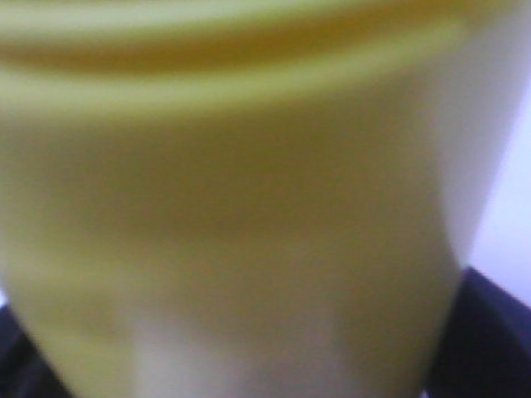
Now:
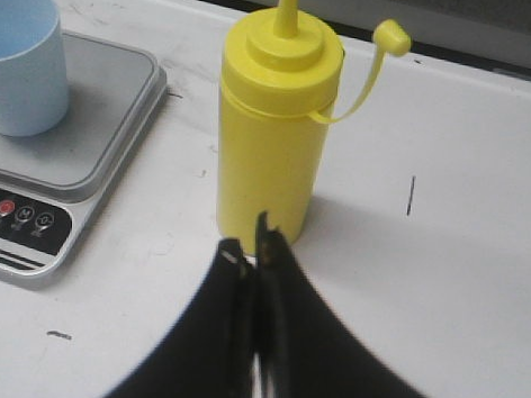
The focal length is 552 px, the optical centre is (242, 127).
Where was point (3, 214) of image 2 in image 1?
out of view
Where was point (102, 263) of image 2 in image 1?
out of view
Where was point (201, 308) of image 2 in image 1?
on the gripper
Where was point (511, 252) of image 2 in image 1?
out of view
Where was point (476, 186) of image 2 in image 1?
out of view
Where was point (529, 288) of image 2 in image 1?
out of view
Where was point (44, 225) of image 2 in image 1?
out of view
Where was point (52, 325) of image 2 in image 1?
out of view
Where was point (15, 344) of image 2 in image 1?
out of view
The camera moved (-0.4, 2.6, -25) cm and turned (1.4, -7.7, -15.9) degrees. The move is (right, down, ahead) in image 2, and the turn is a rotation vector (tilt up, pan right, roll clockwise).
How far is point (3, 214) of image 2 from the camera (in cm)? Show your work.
Match in image 1: out of view, so can't triangulate
Depth by eye ≈ 36.3 cm
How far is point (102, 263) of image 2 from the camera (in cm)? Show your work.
Match in image 1: out of view, so can't triangulate
Depth by eye ≈ 36.4 cm
